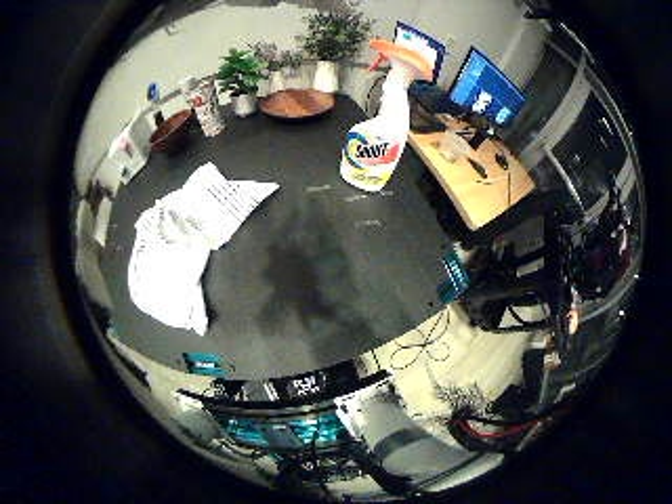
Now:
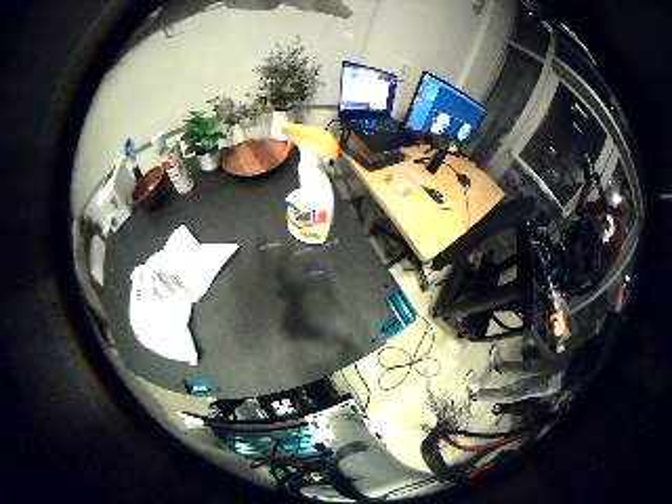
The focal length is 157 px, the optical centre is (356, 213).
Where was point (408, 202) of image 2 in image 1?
[455, 169]
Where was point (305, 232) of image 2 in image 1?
[364, 173]
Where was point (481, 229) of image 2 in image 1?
[518, 212]
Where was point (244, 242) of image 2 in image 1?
[284, 184]
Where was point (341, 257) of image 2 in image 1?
[399, 208]
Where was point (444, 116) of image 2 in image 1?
[486, 96]
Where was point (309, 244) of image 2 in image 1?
[363, 191]
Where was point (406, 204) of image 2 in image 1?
[454, 171]
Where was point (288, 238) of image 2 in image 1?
[339, 182]
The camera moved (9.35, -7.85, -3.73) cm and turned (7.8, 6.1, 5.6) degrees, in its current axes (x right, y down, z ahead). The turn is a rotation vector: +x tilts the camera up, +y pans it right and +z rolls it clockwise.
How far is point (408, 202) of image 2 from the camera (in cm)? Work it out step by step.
Match in image 1: (455, 169)
Lens distortion: too large to triangulate
Depth ≈ 61.2 cm
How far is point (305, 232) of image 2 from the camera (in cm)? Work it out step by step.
Match in image 1: (364, 173)
Lens distortion: small
Corrected for the turn = (364, 173) rotated by (-7.8, -6.1, -5.6) degrees = (344, 195)
Disparity in x = 344 - 305 = 39 px
Pixels from centre = 344 - 356 = -12 px
Depth = (focal length × move right - pixels from centre × move ahead) / disparity = (157 × 9.35 - (-12) × (-3.73)) / 39 = (1467.95 - 44.76) / 39 = 1423.19 / 39 = 36.5 cm
